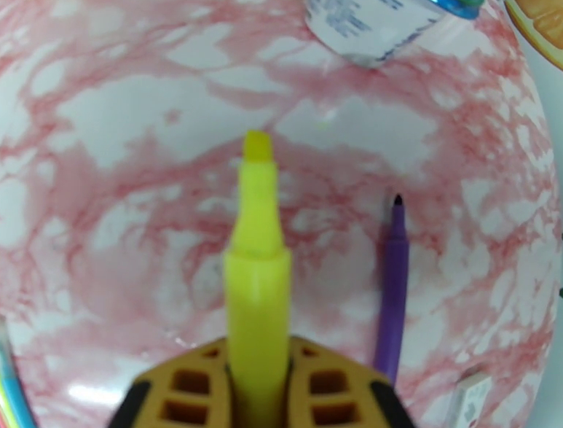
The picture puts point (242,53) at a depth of 164 millimeters.
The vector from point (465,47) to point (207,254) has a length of 273 millimeters.
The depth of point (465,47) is 203 millimeters.
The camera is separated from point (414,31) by 124 millimeters.
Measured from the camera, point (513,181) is 197 millimeters away.
